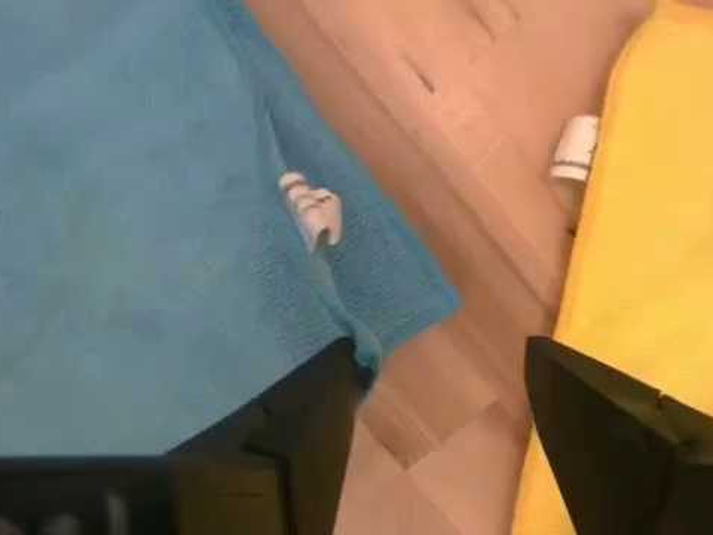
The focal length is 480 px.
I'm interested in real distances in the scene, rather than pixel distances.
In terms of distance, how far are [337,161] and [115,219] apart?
0.08 metres

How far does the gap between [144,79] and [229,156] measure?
0.122ft

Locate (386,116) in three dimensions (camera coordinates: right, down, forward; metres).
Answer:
(0.011, -0.051, 0.162)

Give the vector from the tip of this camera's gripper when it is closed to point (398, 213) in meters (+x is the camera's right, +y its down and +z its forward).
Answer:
(-0.004, -0.038, 0.057)

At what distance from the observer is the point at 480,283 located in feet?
0.55

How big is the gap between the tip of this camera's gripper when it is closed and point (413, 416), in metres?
0.07

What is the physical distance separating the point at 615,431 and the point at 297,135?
0.428ft

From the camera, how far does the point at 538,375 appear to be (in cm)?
9.5

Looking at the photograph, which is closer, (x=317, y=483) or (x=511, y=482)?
(x=317, y=483)

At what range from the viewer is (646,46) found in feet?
0.49

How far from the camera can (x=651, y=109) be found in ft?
0.49

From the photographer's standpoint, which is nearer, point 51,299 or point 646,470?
point 646,470

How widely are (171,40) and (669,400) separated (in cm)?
17.2

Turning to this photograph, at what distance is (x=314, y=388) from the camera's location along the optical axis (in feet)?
0.25

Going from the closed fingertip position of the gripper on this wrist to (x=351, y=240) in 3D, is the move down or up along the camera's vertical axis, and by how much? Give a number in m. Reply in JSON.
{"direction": "up", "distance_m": 0.029}

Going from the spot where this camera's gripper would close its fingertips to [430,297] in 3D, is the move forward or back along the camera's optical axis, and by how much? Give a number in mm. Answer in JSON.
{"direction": "forward", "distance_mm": 59}

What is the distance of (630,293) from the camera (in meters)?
0.16

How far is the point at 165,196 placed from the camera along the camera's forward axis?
16.9cm

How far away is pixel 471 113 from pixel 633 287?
3.23 inches

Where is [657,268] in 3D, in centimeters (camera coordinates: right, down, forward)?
(10.4, 0.0, 15.7)

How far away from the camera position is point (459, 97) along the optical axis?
0.16 m

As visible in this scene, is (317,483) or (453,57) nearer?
(317,483)

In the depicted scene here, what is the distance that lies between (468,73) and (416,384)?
109 millimetres

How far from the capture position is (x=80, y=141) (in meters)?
0.17

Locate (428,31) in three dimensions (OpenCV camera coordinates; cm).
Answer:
(2.4, -7.9, 15.8)
